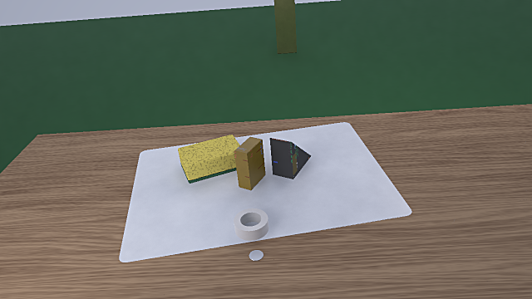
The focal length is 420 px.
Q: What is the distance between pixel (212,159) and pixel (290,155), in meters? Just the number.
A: 0.142
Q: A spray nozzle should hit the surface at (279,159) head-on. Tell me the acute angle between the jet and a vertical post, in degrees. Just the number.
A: 90
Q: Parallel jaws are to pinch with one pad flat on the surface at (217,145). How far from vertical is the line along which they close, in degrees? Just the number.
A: 0
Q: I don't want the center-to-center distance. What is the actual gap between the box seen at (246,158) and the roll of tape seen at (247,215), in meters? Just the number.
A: 0.070
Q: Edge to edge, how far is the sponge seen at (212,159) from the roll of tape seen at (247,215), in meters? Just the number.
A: 0.136
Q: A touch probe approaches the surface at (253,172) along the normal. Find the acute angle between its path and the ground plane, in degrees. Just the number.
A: 0
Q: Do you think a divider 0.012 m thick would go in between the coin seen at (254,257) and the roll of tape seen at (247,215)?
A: Yep.
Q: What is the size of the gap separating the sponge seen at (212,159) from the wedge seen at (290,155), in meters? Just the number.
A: 0.057
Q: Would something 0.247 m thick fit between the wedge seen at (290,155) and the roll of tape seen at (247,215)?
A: Nope.
